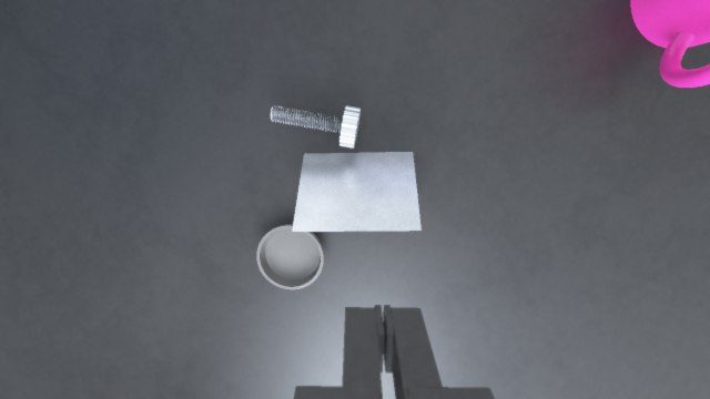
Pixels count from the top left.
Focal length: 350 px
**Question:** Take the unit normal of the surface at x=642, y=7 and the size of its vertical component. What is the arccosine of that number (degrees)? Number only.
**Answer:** 90

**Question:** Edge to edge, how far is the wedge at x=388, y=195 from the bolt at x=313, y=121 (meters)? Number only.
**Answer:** 0.009

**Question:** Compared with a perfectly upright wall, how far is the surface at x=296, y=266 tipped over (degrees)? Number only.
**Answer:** 90

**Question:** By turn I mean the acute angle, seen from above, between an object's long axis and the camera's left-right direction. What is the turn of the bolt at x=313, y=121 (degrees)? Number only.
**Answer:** 10

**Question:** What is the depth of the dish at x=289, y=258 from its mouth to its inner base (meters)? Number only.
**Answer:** 0.010

